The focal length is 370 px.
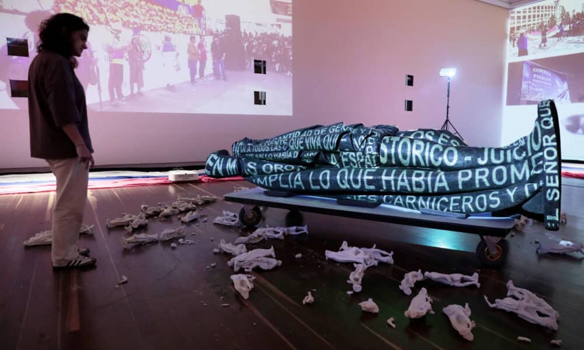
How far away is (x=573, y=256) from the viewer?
1.56 meters

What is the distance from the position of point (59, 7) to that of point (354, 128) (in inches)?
165

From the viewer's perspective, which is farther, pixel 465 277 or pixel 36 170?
pixel 36 170

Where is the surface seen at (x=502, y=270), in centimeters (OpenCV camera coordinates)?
(79, 36, 138)

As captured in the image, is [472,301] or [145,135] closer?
[472,301]

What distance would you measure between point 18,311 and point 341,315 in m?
0.94

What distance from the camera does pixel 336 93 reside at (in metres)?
6.12

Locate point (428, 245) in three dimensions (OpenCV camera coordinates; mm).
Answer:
(623, 324, 1682)

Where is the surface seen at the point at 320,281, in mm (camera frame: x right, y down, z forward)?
(101, 374, 1292)

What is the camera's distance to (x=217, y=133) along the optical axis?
523cm

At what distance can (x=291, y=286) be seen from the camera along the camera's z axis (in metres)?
1.25

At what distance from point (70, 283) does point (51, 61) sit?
791mm

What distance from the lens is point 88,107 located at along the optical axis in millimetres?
4422

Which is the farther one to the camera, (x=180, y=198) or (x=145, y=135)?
(x=145, y=135)

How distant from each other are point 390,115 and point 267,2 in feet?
9.57

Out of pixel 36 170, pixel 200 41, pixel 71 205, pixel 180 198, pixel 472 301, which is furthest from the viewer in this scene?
pixel 200 41

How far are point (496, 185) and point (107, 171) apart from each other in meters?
3.91

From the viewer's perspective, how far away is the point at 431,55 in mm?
6973

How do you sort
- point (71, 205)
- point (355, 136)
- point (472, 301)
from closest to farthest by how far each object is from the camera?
point (472, 301), point (71, 205), point (355, 136)

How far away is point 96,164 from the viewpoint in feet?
15.0

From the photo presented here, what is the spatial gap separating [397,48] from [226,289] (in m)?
6.34

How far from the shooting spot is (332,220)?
2.16 meters

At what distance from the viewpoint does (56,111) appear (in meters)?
1.30
